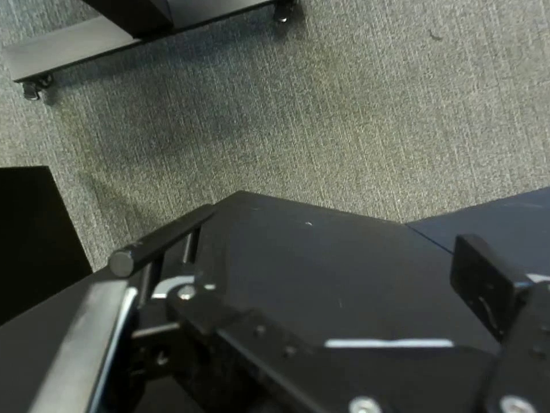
- Work out how far the surface at (18, 45) is from the camera's viewpoint. Tell me briefly.
- 84.6cm or so.
- What's the straight distance from the surface at (365, 193) over to the surface at (18, 30)? Answer in a sentence.
- They're about 85.6cm apart.
- What's the camera's distance to the surface at (454, 82)? Tell me briefly.
- 86.5cm from the camera.
